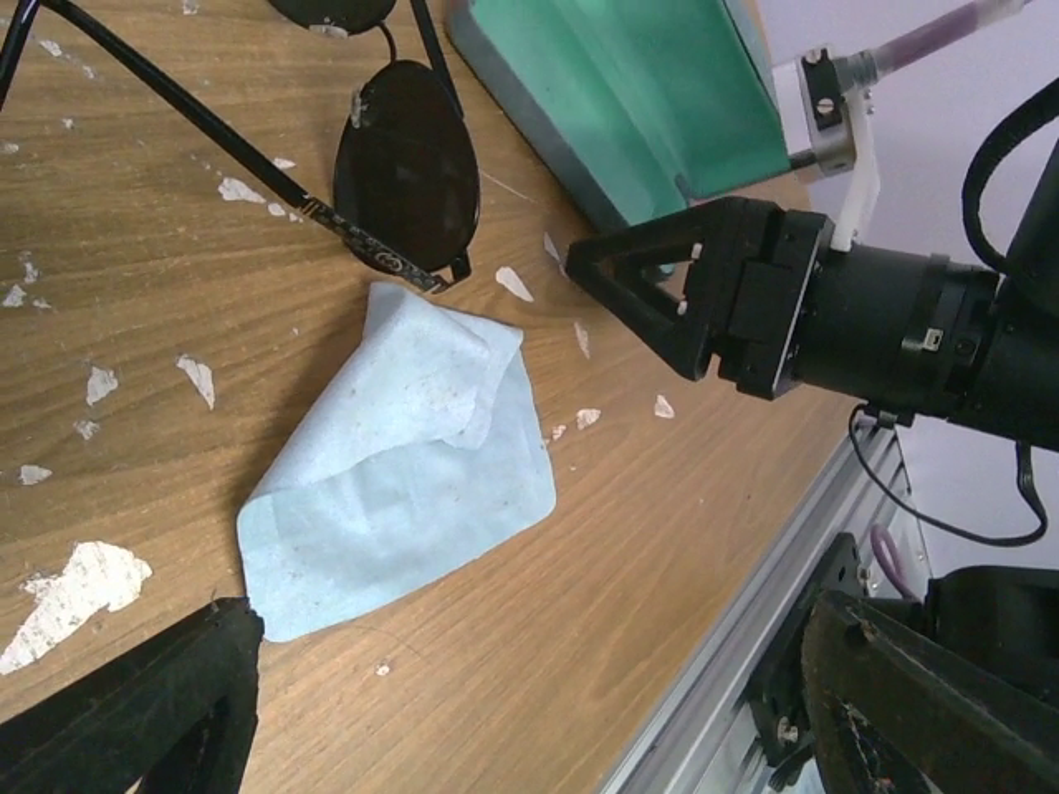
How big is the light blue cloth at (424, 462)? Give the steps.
Actual span ≈ 12.6 cm
Edge pixels: (329, 626), (504, 326)
Span in pixels = sqrt((504 - 329)^2 + (626 - 326)^2) = 347 px
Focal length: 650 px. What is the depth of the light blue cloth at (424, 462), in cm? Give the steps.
Distance = focal length * actual span / span in pixels = 650 * 12.6 / 347 = 23.6 cm
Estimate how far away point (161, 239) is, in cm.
17.4
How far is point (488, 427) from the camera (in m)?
0.253
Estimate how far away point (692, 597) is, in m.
0.345
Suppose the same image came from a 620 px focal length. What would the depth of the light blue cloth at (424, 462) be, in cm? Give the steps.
Distance = focal length * actual span / span in pixels = 620 * 12.6 / 347 = 22.5 cm
